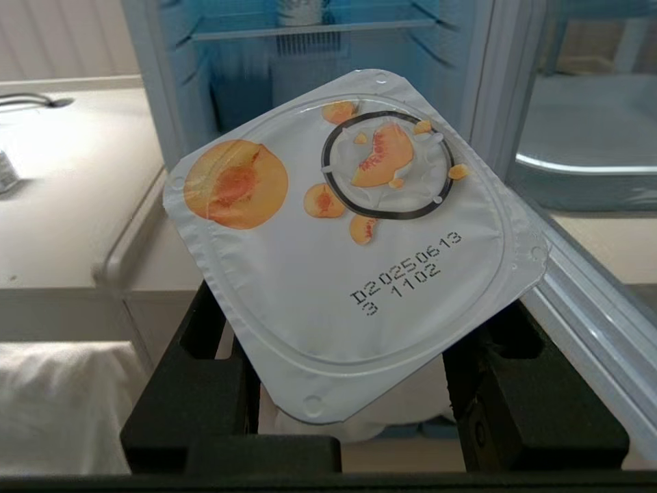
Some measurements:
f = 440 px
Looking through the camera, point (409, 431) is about 855 millimeters away.
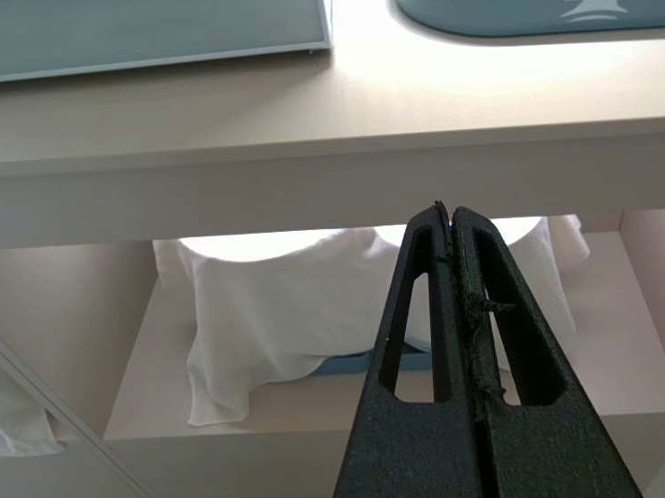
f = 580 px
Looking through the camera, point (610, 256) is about 945 millimeters away.
